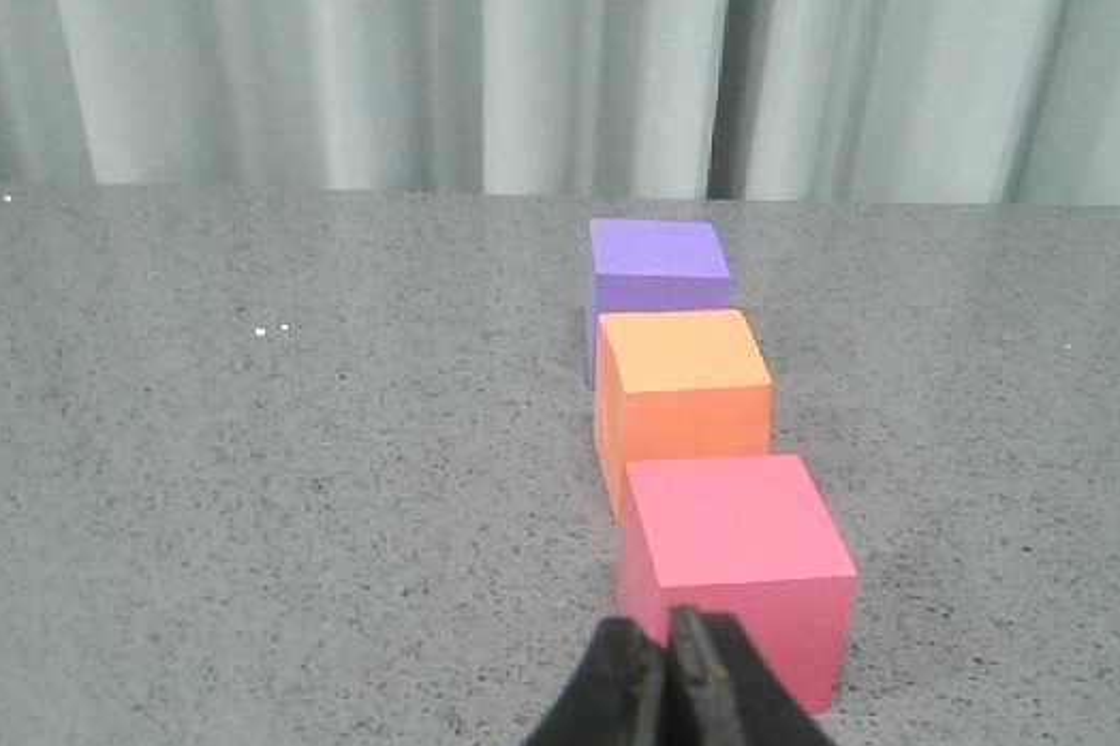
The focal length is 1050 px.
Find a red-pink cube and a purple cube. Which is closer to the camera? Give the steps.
Red-pink cube: pixel (725, 535), depth ≈ 31.5 cm
Purple cube: pixel (652, 263), depth ≈ 47.0 cm
Depths: 31.5 < 47.0
Closer: red-pink cube
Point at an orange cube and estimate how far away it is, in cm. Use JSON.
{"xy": [687, 387], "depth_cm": 38.1}
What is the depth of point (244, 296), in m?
0.538
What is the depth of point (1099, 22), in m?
0.703
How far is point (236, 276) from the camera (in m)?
0.554
